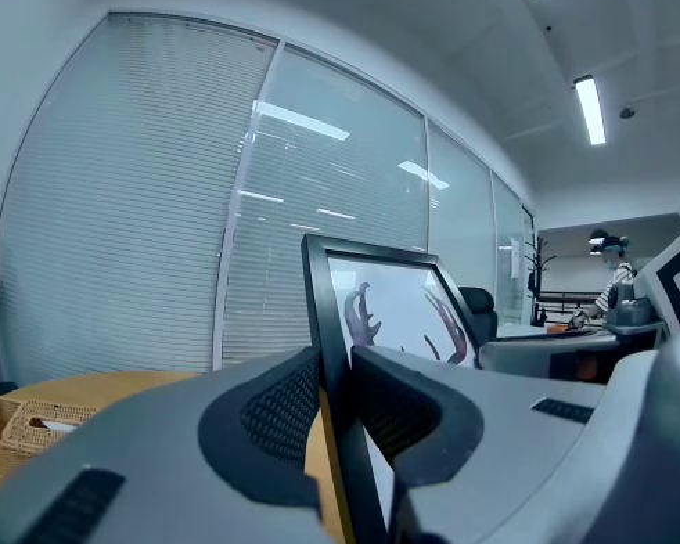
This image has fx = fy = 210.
Let me know the depth of the surface at (388, 116). A rough figure will do. The depth is 1.03m.
Distance from the surface at (388, 116) to the surface at (230, 262)? A rough figure will do. Best guess: 1.17m.
How far from the surface at (295, 188) is the surface at (305, 173)? A rough figure will do. About 0.08m.
